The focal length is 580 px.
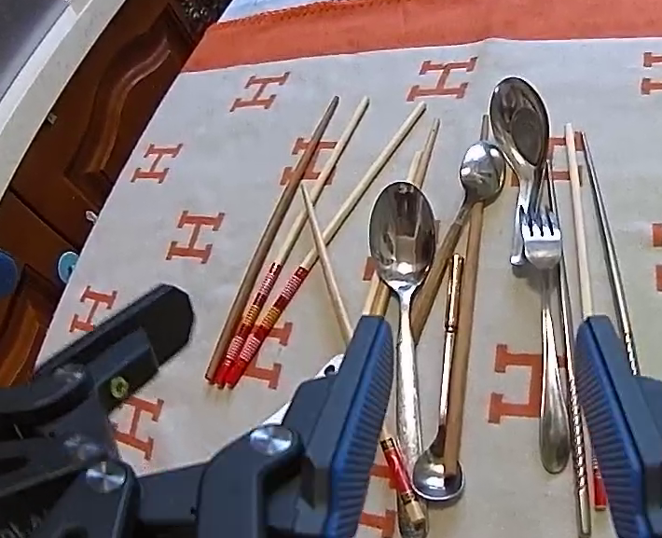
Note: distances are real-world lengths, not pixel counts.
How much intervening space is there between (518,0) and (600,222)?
233mm

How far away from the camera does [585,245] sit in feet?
0.973

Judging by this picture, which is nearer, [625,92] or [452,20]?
[625,92]

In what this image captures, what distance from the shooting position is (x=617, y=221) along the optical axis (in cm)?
29.8

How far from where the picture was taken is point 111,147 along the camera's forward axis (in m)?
0.661

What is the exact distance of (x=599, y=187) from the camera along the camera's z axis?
313 millimetres

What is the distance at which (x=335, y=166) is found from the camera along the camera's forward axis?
1.345ft

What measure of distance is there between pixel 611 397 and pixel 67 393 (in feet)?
0.356

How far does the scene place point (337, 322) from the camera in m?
0.347

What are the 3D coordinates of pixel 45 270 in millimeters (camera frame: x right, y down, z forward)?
(-319, 13, 577)

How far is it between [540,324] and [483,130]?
14.8cm

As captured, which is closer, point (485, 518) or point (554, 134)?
point (485, 518)

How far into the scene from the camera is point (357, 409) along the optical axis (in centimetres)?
10.0

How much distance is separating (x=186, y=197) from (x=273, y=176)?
0.084m

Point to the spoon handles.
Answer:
[448, 362]

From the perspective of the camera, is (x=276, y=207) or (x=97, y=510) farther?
(x=276, y=207)

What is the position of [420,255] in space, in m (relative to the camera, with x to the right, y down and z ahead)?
(0.052, -0.008, 0.327)

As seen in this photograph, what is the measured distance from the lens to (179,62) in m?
0.757
